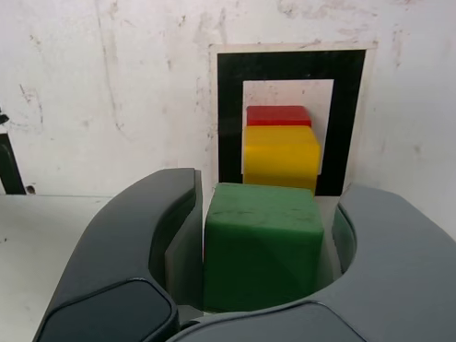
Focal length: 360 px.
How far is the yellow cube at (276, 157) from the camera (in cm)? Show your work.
Physical span ≈ 3.9 cm
Endpoints: (244, 156), (319, 160)
Span in the image = √((319 - 244)² + (160 - 156)²) = 75 px
Depth = focal length × physical span / span in the image = 360 × 3.9 / 75 = 18.7 cm
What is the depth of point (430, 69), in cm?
23.4
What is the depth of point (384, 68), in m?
0.237
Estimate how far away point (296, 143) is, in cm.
18.9
